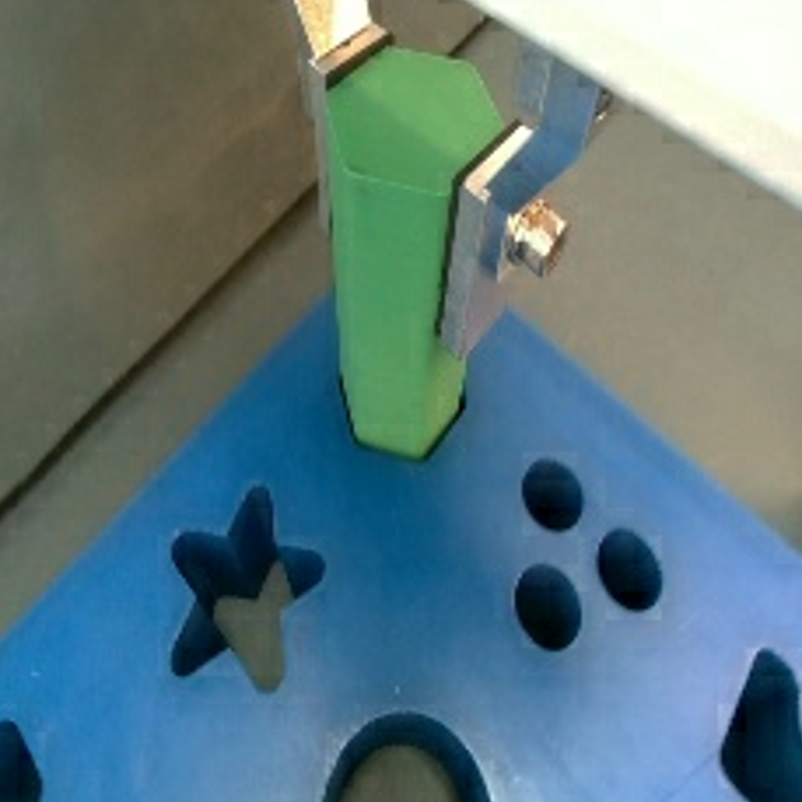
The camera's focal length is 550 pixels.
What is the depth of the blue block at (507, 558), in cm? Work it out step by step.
True size ≈ 21.6 cm
Edge pixels: (82, 558), (800, 558)
Size in the image = 800 − 82 = 718 px
Distance = focal length × true size ÷ size in the image = 550 × 21.6 ÷ 718 = 16.5 cm
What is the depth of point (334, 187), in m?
0.134
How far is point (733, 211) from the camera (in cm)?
29.5
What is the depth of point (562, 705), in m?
0.146
